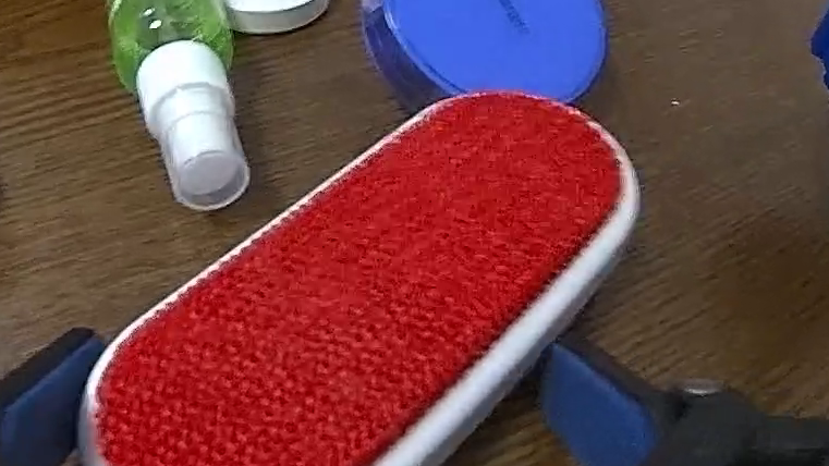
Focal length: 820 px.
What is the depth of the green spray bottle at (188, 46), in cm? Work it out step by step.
True size: about 3.1 cm
Edges: (113, 58), (231, 40)
Size in the image = sqrt((231 - 113)^2 + (58 - 40)^2) = 119 px
Depth = focal length * true size / size in the image = 820 * 3.1 / 119 = 21.4 cm
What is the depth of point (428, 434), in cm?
12.4
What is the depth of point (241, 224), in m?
0.192
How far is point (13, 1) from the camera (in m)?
0.263
